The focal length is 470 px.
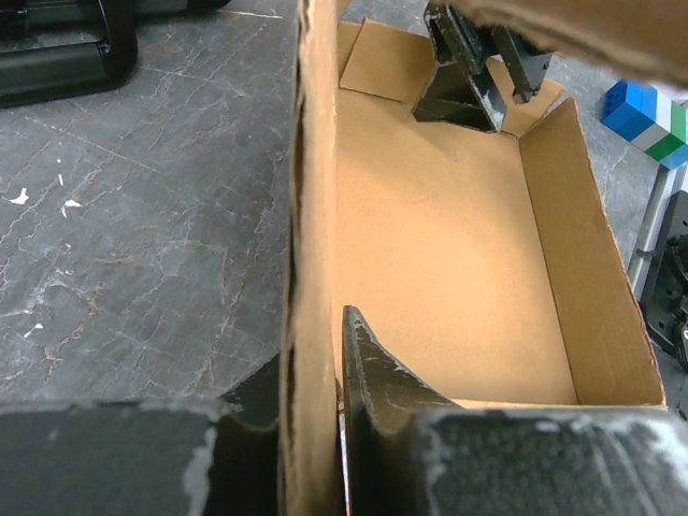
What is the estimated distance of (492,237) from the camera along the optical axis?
0.357 metres

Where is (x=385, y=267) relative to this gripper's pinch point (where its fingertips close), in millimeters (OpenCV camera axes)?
(31, -13, 161)

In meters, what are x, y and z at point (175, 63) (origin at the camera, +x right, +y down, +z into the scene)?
(-0.120, -0.139, 0.329)

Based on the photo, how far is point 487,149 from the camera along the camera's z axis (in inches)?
15.69

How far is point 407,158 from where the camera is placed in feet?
1.183

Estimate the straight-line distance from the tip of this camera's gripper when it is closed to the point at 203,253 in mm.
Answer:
149

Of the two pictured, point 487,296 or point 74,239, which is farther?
point 487,296

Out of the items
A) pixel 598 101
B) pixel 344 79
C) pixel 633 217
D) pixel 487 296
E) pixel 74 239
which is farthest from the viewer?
pixel 598 101

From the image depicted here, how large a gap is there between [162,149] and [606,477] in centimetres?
30.7

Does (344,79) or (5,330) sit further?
(344,79)

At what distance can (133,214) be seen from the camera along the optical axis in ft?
0.882

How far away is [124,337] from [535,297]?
278mm

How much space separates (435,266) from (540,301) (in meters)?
0.088

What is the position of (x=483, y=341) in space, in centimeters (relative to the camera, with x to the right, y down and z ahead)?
(9.3, 5.6, 31.0)

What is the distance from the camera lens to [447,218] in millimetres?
349

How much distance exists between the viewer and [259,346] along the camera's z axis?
260 mm

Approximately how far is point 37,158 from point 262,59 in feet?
0.590

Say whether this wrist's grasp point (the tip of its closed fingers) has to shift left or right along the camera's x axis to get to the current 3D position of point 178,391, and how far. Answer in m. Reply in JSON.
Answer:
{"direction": "left", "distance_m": 0.080}

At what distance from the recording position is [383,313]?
0.294 metres

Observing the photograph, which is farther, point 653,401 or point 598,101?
point 598,101

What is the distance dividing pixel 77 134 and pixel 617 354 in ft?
1.199

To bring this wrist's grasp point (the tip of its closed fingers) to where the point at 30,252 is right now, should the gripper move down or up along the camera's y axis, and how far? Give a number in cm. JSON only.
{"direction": "up", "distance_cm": 2.2}

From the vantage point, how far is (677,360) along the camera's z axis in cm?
37.0

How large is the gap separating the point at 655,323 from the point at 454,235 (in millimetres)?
186

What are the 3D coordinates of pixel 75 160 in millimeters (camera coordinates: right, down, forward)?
(-158, -57, 271)

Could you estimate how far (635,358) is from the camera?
0.290 meters

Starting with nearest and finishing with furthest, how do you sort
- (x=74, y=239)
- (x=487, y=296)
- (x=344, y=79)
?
(x=74, y=239) < (x=487, y=296) < (x=344, y=79)
